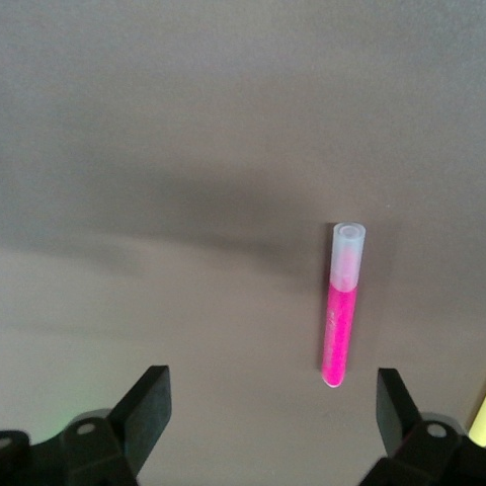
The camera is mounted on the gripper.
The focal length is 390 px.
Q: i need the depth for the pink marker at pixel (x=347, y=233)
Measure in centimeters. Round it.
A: That's 20 centimeters.
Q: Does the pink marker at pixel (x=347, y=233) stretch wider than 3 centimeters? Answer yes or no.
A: no
